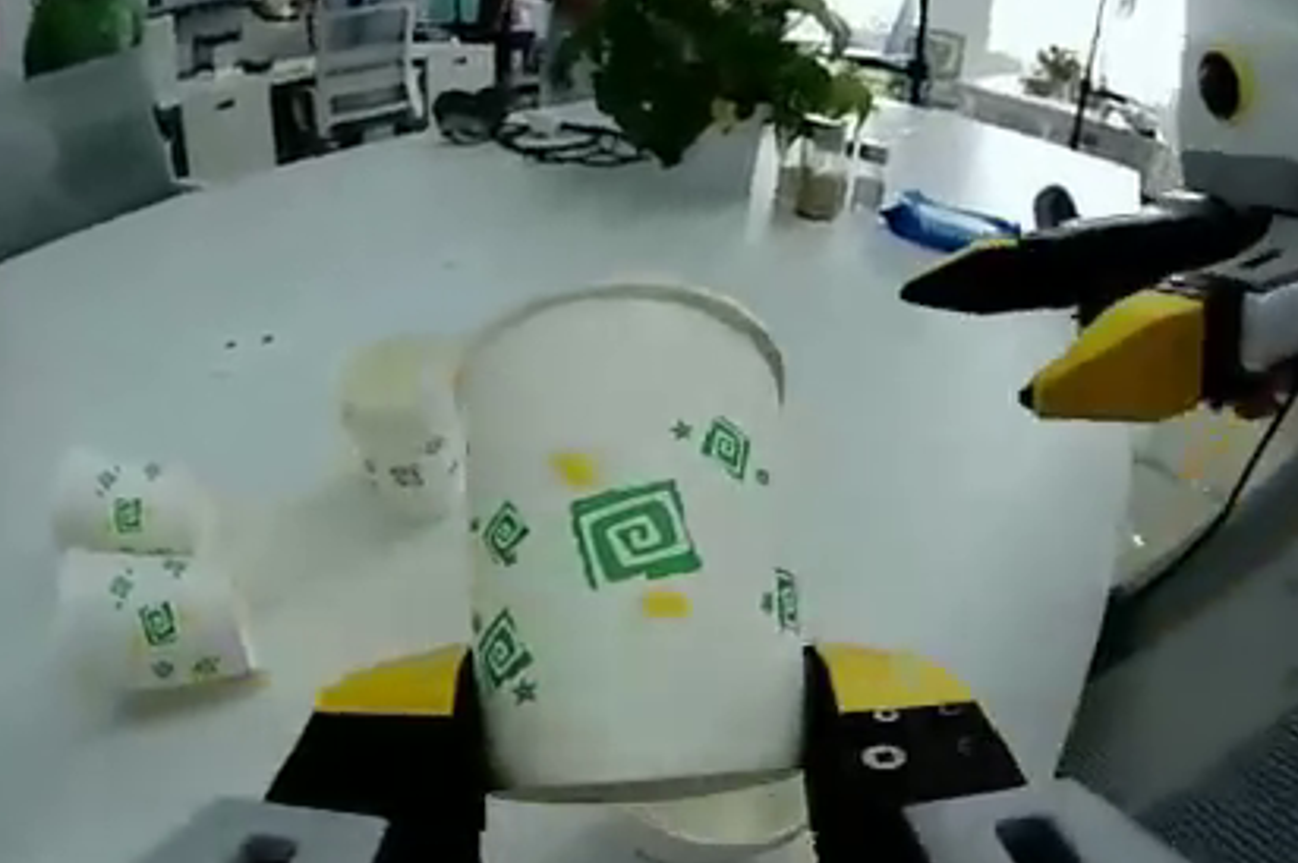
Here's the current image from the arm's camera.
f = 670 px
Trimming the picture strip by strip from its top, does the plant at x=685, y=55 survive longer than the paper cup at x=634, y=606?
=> no
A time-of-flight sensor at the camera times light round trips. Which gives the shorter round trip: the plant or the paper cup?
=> the paper cup
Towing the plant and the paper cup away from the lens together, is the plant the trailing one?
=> no
